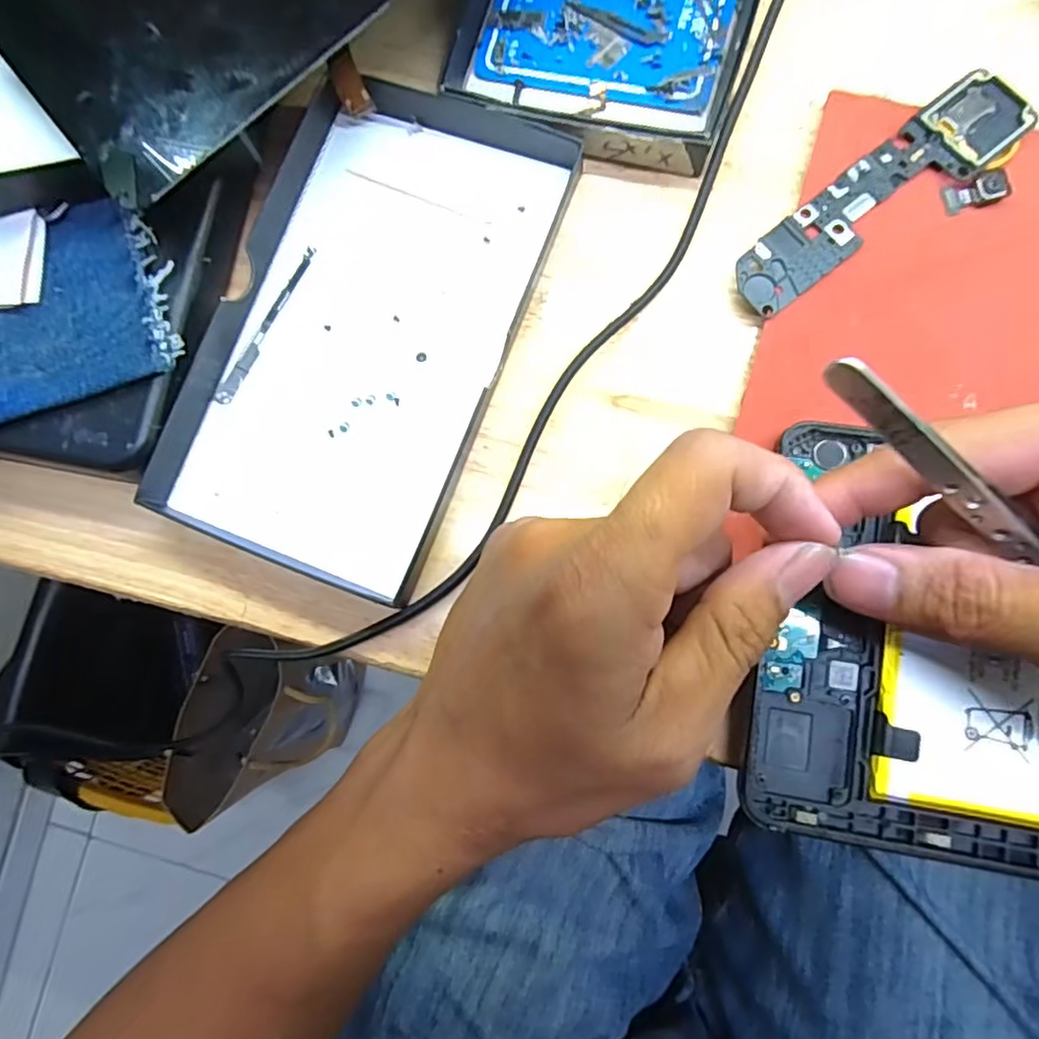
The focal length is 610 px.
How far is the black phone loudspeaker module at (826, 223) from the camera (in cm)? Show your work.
Edge pixels: (750, 310), (1029, 103)
Actual span ≈ 11.7 cm
Span in the image = √((1029 − 750)² + (310 − 103)²) = 347 px
Distance from the camera = focal length × actual span / span in the image = 610 × 11.7 / 347 = 20.6 cm
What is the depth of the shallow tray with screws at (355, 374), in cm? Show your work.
Edge pixels: (463, 99), (265, 558)
Actual span ≈ 17.8 cm
Span in the image = √((463 − 265)² + (558 − 99)²) = 500 px
Distance from the camera = focal length × actual span / span in the image = 610 × 17.8 / 500 = 21.7 cm
